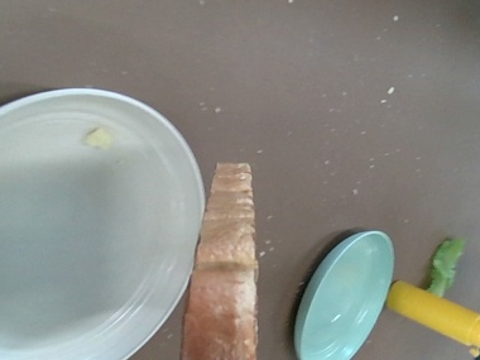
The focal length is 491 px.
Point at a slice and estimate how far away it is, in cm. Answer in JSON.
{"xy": [220, 307], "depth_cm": 11.4}
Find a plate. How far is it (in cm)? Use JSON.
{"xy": [31, 245], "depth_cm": 28.9}
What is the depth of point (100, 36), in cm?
29.0
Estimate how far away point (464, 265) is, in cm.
102.6
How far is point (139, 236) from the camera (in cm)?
34.3
